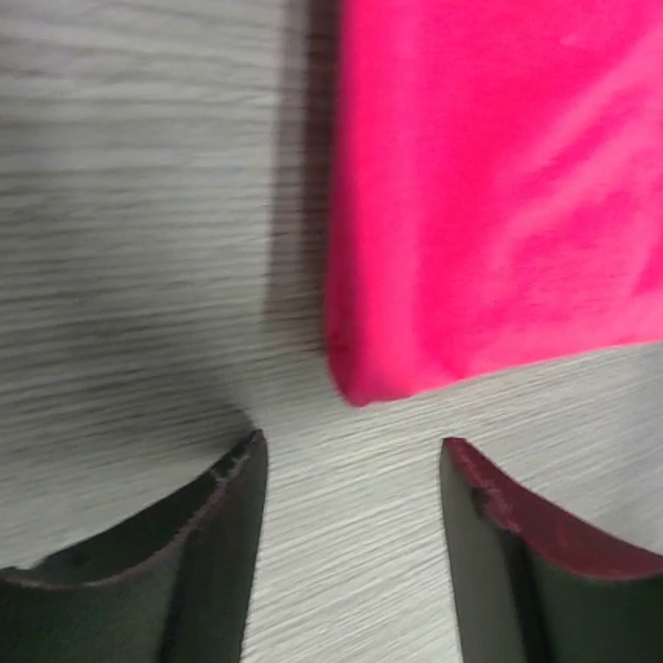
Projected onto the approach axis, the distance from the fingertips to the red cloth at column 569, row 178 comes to 5.5 cm.
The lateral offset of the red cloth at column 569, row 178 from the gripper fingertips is 5.5 cm right.
